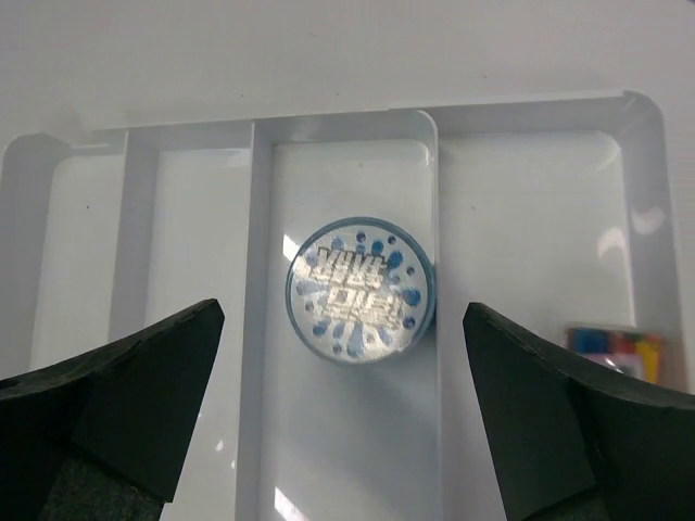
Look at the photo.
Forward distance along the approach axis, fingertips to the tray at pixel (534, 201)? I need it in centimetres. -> 10.3 centimetres
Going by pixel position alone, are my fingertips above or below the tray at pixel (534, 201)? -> below
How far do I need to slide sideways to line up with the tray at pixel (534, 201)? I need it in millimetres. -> right: 108 millimetres
